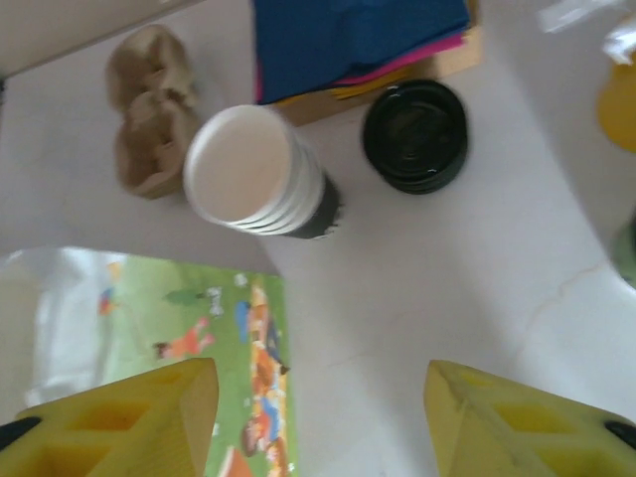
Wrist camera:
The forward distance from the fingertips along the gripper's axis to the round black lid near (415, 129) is two hundred eighty-one millimetres.
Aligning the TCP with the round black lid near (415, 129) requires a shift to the right.
